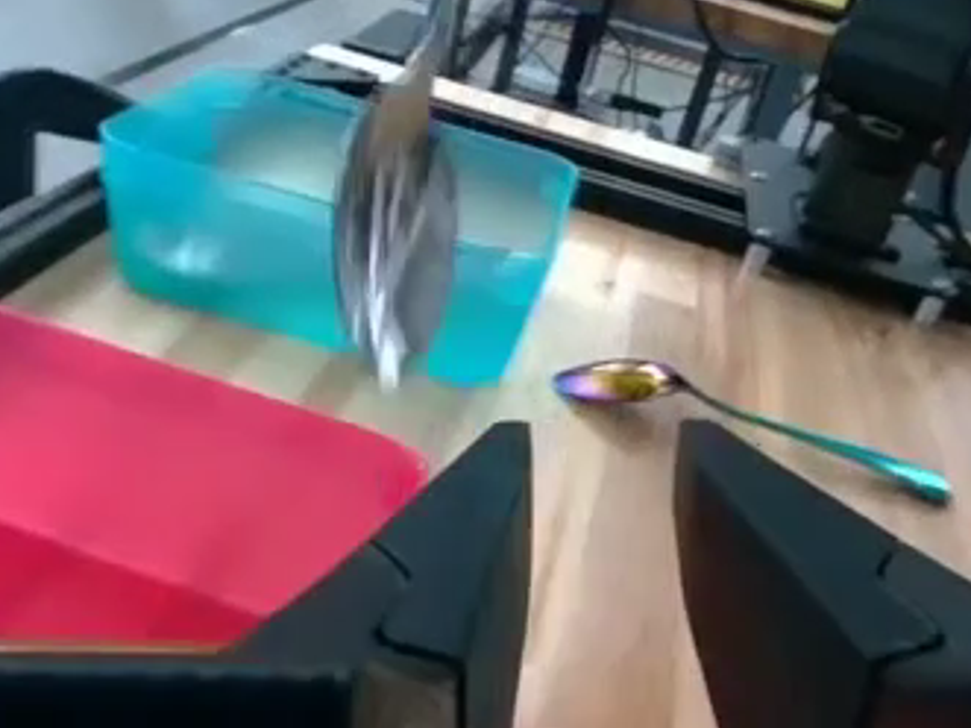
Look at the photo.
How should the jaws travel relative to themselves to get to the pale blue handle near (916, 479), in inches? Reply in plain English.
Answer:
Move the gripper 6.0 inches right, 6.0 inches down and 10.0 inches forward.
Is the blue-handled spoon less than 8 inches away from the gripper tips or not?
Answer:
no
